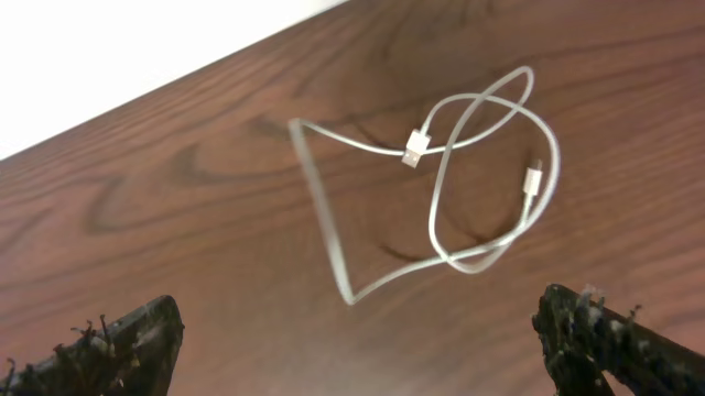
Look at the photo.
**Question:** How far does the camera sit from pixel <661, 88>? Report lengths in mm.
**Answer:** 246 mm

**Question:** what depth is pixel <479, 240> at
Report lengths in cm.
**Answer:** 25.2 cm

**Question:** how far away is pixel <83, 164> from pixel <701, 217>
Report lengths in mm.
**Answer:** 478 mm

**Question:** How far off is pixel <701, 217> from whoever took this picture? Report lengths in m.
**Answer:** 0.230 m

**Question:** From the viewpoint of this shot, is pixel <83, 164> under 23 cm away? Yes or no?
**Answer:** No

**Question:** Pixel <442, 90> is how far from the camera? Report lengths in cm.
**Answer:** 27.2 cm

